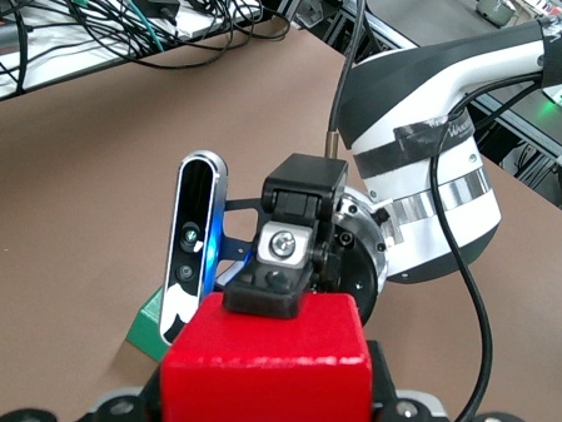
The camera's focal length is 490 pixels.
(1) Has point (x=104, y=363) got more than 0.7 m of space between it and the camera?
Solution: no
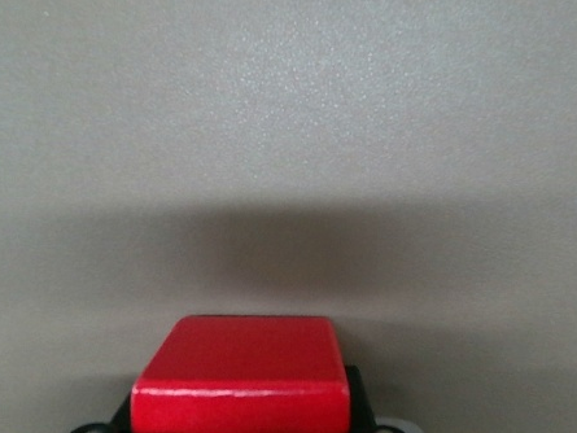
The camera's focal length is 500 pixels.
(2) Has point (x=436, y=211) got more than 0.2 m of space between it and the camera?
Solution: no
